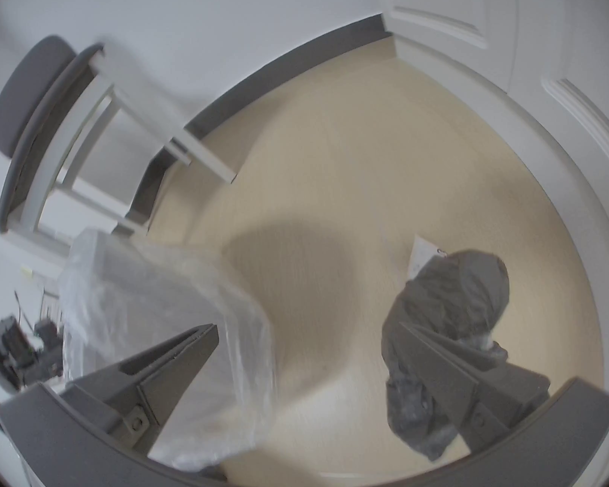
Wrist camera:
### Is point x=375, y=393 farther from the camera than point x=325, y=380, or is it the other way around?
Probably point x=325, y=380.

### Please report the distance between the lens and point x=174, y=151. (in inches)
Somewhere near 24.1 in.

### For point x=321, y=133 and point x=267, y=71, whose distance to the camera is larger?
Looks like point x=267, y=71.

### how far away is point x=440, y=160 from the camera in this shot
(in inches)
Roughly 9.9 in from the viewpoint.

### Distance of point x=328, y=210 from the lens (inches)?
Looks like 12.3 in.

### Based on this photo, what's the distance between point x=440, y=160 and point x=328, y=210 (inches)?
Somewhere around 7.9 in.

